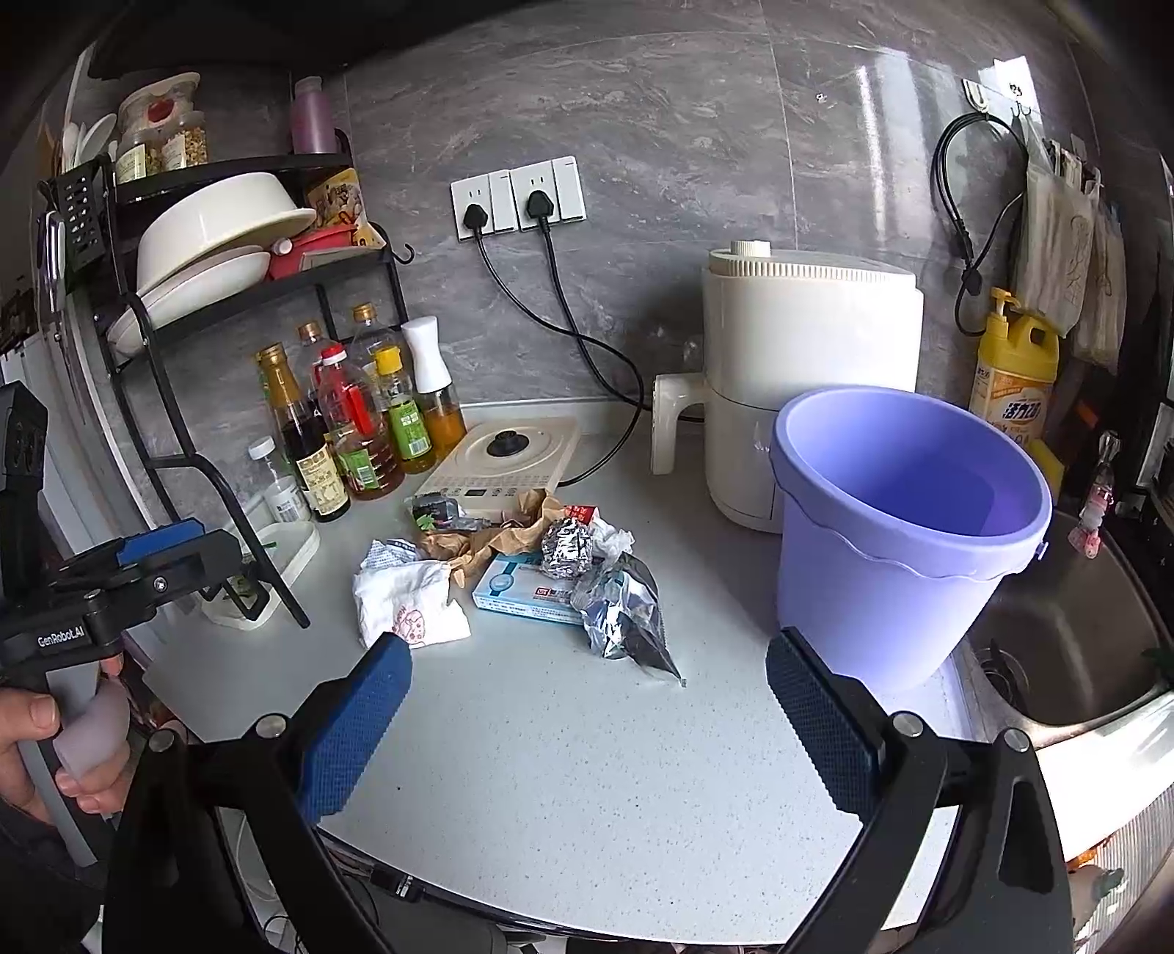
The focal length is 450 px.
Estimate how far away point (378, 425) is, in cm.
55.8
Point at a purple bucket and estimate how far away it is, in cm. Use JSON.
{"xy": [910, 508], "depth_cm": 31.0}
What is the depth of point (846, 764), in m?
0.062
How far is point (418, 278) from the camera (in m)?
0.571
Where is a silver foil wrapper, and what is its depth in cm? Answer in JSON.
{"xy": [617, 597], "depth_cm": 31.8}
